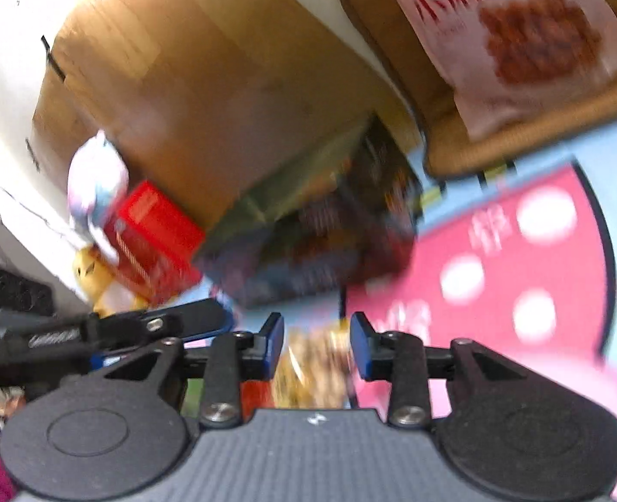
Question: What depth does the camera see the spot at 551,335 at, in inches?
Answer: About 4.7 in.

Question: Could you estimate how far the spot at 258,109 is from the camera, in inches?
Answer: About 14.6 in.

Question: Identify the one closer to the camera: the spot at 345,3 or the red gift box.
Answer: The spot at 345,3.

